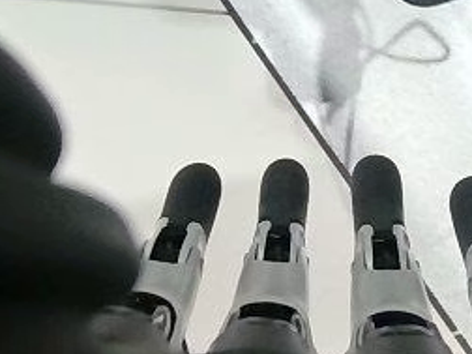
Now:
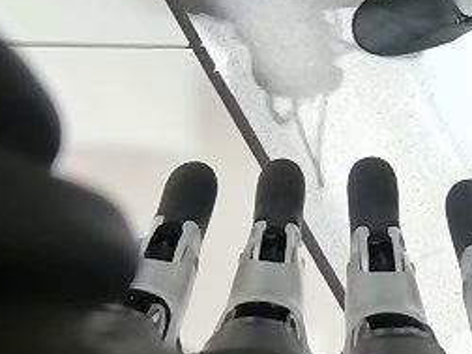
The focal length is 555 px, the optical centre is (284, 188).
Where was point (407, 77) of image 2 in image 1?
[452, 26]
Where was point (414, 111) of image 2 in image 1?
[463, 60]
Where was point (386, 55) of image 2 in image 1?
[428, 4]
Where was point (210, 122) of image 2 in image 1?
[252, 86]
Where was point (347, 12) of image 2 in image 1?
out of view
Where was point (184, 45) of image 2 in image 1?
[218, 13]
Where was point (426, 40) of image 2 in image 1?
out of view
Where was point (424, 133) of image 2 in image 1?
out of view
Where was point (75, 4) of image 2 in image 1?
out of view
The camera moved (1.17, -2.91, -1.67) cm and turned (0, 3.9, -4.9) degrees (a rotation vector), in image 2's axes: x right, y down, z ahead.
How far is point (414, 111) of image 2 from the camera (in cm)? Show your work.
In image 1: (463, 60)
Lens distortion: small
With the camera's turn undone = (463, 60) rotated by (0, -3.9, 4.9) degrees = (432, 76)
Shift in y = 76 − 111 = -35 px
Pixels from centre = 76 − 188 = -112 px
Depth = (focal length × move down − pixels from centre × move ahead) / shift = (555 × (-2.91) − (-112) × (-1.67)) / (-35) = (-1615.05 − 187.04) / (-35) = -1802.09 / (-35) = 51.5 cm
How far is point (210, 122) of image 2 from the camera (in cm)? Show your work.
In image 1: (252, 86)
Lens distortion: small
With the camera's turn undone = (252, 86) rotated by (0, -3.9, 4.9) degrees = (223, 81)
Shift in y = 81 − 122 = -41 px
Pixels from centre = 81 − 188 = -107 px
Depth = (focal length × move down − pixels from centre × move ahead) / shift = (555 × (-2.91) − (-107) × (-1.67)) / (-41) = (-1615.05 − 178.69) / (-41) = -1793.74 / (-41) = 43.7 cm
